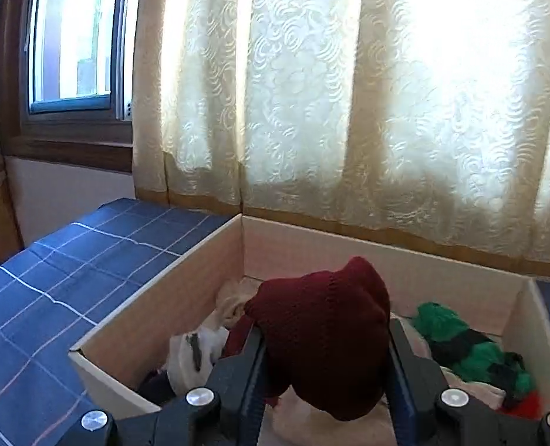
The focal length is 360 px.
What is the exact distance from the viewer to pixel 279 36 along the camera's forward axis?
18.89 inches

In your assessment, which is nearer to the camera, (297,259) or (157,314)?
(157,314)

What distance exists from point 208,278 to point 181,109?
0.348 metres

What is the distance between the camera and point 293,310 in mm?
102

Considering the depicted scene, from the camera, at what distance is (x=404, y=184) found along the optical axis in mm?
511

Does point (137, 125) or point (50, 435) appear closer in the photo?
point (50, 435)

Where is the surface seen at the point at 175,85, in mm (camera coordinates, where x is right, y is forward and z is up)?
(-183, 595, 244)

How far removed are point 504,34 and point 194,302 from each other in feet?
1.631

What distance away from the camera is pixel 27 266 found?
0.475m

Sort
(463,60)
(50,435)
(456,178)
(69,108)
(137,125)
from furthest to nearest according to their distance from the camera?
(69,108) → (137,125) → (456,178) → (463,60) → (50,435)

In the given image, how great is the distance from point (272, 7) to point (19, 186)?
1092mm

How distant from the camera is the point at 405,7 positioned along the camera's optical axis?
39.0 cm

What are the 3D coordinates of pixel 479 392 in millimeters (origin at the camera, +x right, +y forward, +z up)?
(145, 209, -124)

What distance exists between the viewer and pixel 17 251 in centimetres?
116.6

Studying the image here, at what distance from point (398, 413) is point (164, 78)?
64.7 cm

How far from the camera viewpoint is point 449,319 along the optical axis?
29.1cm

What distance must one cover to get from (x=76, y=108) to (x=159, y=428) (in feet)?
3.416

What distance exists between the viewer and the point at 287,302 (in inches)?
4.13

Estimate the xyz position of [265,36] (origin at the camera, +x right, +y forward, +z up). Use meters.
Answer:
(-0.021, 0.486, 0.276)

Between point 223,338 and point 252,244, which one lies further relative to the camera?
point 252,244

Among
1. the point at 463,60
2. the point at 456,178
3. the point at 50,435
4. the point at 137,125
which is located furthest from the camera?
the point at 137,125

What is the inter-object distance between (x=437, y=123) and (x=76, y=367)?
501 mm

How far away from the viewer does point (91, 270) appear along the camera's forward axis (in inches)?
18.93
